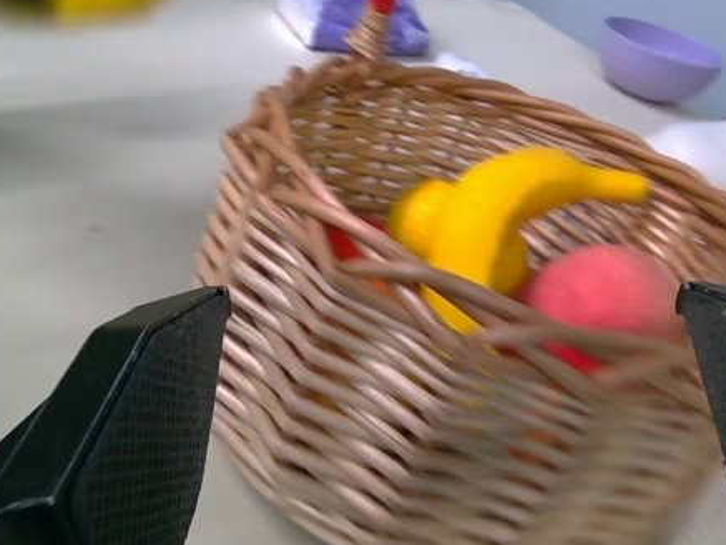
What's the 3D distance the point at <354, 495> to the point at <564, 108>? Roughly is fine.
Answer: I'd say 196 mm.
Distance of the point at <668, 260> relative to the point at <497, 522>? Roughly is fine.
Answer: Estimated: 142 mm.
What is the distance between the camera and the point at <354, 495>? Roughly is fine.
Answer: Depth: 189 mm.
